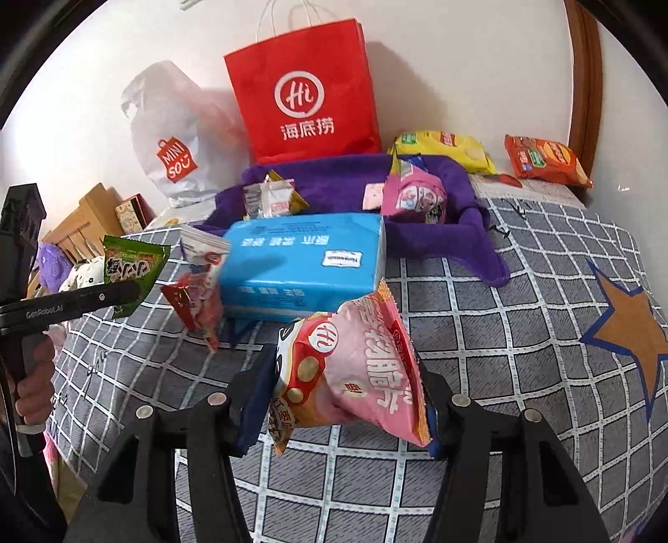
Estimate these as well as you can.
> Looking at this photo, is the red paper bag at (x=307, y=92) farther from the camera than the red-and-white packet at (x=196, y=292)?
yes
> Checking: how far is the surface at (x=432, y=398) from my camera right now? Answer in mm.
77
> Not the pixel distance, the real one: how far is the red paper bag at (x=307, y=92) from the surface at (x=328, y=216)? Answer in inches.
10.8
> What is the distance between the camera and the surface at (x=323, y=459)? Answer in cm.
13.4
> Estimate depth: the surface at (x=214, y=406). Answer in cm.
7.1
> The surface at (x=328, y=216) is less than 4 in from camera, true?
no
